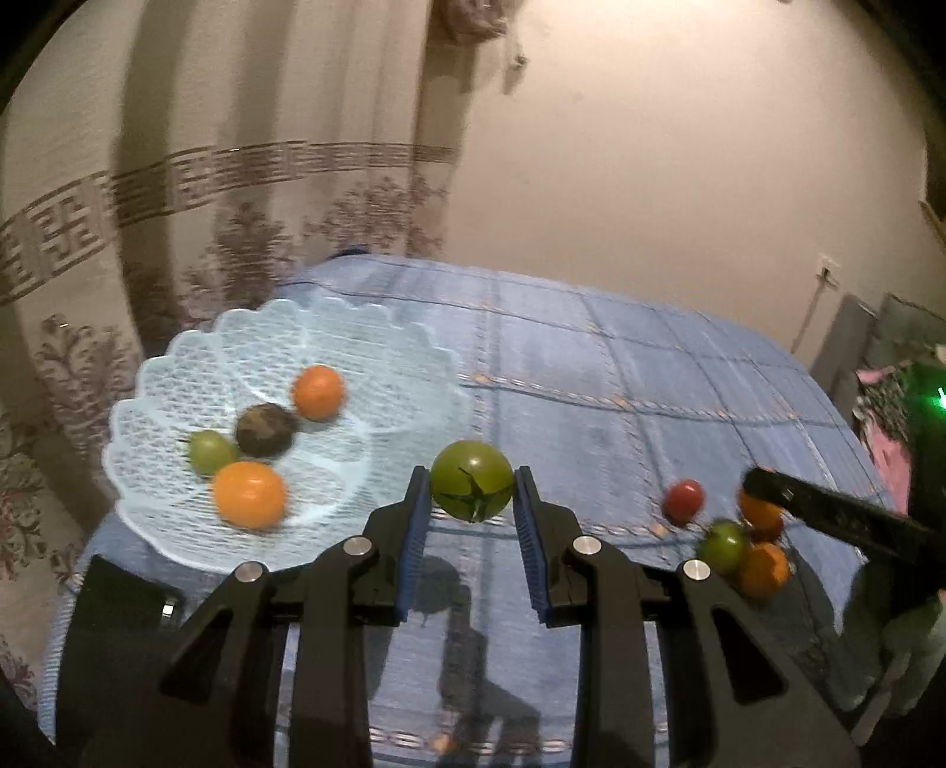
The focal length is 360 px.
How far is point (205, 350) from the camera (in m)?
0.216
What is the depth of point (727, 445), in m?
0.276
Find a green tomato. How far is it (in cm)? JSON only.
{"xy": [472, 482], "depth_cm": 11.3}
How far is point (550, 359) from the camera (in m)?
0.340
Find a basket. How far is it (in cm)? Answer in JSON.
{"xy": [178, 378], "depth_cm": 19.3}
